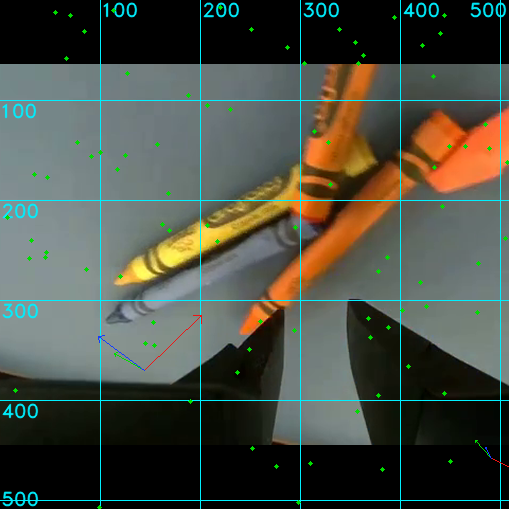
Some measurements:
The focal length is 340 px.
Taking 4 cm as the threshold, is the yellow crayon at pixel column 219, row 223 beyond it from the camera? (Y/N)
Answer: Y
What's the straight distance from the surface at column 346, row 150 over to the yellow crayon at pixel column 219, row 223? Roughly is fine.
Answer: 4 cm
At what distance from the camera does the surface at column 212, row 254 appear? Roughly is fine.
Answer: 11 cm
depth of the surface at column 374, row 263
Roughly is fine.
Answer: 11 cm
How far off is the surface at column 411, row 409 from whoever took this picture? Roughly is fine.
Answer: 6 cm
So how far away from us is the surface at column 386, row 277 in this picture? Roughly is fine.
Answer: 11 cm
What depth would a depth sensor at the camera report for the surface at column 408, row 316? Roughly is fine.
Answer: 12 cm
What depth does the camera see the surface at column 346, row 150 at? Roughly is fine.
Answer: 8 cm
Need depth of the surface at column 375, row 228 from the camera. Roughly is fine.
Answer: 10 cm
